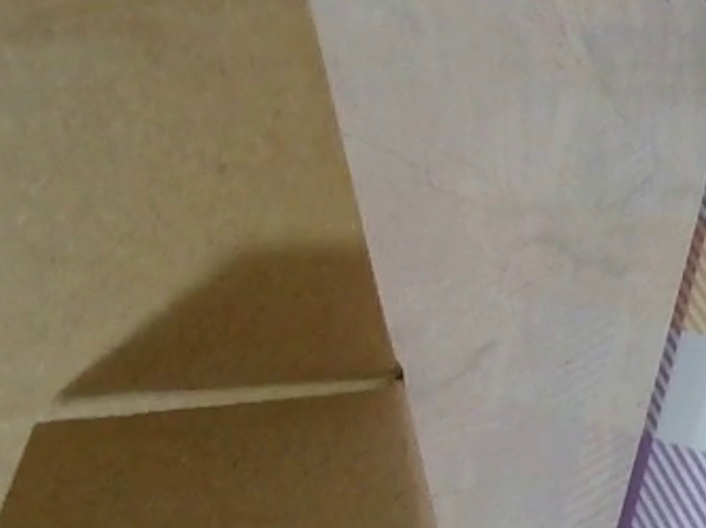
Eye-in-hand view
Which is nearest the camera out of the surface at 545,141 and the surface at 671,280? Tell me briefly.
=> The surface at 545,141 is the nearer one.
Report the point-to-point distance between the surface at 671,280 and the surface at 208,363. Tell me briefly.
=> ~49.8 centimeters
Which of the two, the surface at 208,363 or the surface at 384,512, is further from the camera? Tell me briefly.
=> The surface at 208,363 is further.
